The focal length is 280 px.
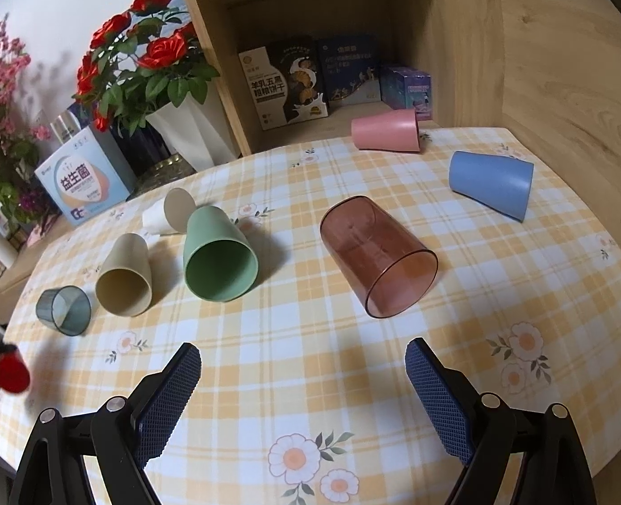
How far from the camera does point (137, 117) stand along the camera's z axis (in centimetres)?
39.4

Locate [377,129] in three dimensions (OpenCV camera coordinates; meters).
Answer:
(0.105, -0.193, 0.394)

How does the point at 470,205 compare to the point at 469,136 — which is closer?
the point at 470,205

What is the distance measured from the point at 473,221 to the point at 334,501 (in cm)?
30.8

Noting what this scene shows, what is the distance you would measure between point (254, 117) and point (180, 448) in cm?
63.9

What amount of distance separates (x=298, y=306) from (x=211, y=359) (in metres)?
0.10

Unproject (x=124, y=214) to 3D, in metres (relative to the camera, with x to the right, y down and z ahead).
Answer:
(-0.388, -0.088, 0.484)

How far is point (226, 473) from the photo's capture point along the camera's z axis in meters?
0.15

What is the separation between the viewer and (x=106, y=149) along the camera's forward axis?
1.695ft

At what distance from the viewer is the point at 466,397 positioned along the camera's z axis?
68 mm

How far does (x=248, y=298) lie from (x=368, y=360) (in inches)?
5.20

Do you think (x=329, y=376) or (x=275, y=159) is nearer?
(x=329, y=376)

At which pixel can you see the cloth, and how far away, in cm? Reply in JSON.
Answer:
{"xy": [305, 378], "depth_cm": 20.2}

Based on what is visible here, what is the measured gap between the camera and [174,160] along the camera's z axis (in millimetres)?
684

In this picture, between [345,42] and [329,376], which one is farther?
[345,42]

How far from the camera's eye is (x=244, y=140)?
0.47 metres

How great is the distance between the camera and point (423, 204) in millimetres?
317

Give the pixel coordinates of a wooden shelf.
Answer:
(439, 43)

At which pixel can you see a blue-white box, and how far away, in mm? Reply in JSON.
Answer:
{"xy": [81, 182], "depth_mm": 539}

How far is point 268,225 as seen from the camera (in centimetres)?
34.1
